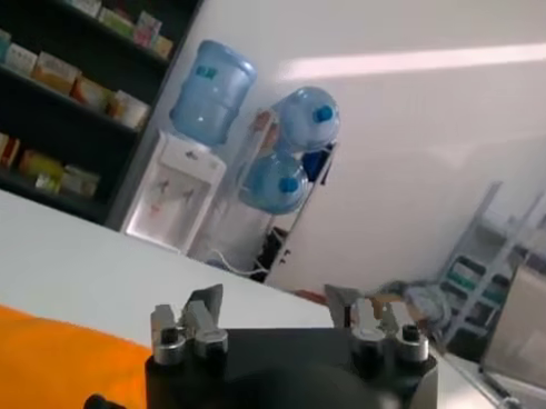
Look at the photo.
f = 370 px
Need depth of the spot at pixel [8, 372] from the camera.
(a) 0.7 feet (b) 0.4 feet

(a)

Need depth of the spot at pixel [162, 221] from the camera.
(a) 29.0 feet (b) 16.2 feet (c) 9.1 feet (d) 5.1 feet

(d)

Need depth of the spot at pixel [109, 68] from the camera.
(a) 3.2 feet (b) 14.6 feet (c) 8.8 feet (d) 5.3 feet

(d)

